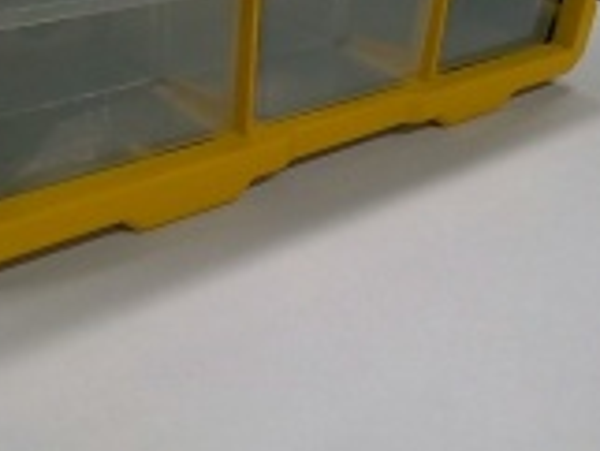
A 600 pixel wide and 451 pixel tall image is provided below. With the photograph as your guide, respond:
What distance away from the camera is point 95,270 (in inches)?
11.77

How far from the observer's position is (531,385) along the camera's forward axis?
0.27 m

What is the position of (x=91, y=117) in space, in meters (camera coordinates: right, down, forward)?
(-0.078, -0.040, 0.299)

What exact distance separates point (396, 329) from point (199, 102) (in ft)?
0.40

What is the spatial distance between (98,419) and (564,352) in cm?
16.2

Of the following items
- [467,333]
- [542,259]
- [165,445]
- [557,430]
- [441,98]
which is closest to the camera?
[165,445]

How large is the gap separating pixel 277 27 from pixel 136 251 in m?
0.11

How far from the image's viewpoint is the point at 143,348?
0.869ft

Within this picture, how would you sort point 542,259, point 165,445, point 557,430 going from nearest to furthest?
1. point 165,445
2. point 557,430
3. point 542,259

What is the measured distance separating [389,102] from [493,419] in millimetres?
190

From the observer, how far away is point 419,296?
0.31 metres

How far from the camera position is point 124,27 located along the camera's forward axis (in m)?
0.29

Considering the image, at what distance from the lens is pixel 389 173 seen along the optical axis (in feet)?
1.27

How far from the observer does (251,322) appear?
0.926 ft

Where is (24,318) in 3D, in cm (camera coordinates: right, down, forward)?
(-9.5, 3.2, 27.1)

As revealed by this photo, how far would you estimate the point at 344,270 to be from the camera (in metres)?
0.32

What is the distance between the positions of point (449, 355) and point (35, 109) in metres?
0.17

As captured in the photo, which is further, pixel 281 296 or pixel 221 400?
pixel 281 296

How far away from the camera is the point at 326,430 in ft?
0.80

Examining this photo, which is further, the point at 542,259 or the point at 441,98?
the point at 441,98

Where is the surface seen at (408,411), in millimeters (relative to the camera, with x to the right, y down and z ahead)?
(33, 59, 255)

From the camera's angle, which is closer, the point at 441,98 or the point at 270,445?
the point at 270,445

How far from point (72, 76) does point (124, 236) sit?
6.8 cm
